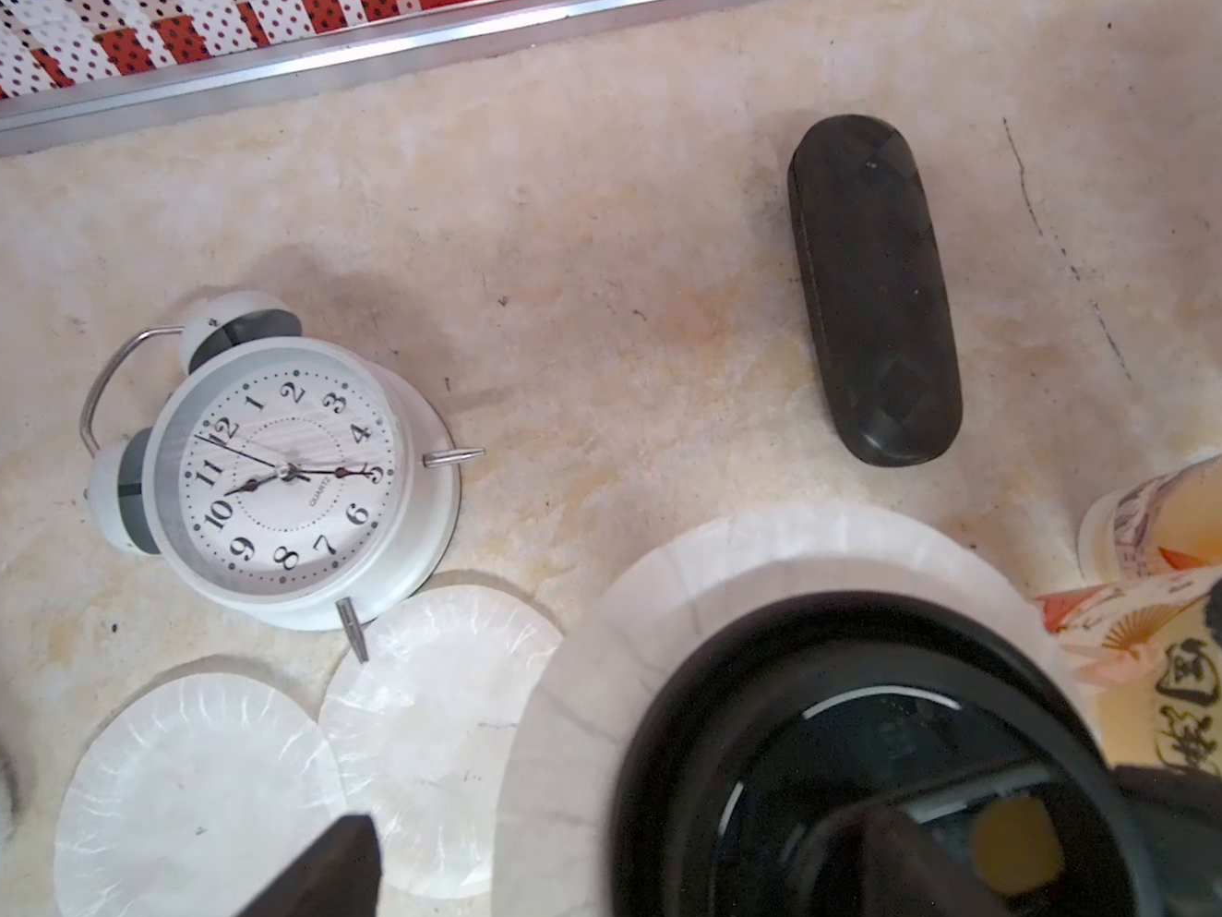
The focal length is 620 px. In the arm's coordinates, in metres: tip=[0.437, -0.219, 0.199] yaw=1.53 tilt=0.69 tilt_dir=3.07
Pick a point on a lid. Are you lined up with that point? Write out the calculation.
Lid: at (853, 647)
Going straight down, the gripper lands at: (617, 843)
Error right in the picture ≈ 0.037 m
Error up in the picture ≈ 0.029 m
Picture right, in the arm's axes = (cos(yaw), sin(yaw)) = (cos(1.53), sin(1.53)) = (0.041, 0.999)
Picture up, in the arm's axes = (-sin(yaw), cos(yaw)) = (-0.999, 0.041)
Move = error right × picture right + error up × picture up = 0.037 × (0.041, 0.999) + 0.029 × (-0.999, 0.041) = (-0.027, 0.038) m
Goal = tip + move = (0.437, -0.219) + (-0.027, 0.038) = (0.410, -0.181) m
Length of the move = √((-0.027)² + 0.038²) = 0.047 m
Lined up (within 0.02 m)? 0.047 ≥ 0.02, so no
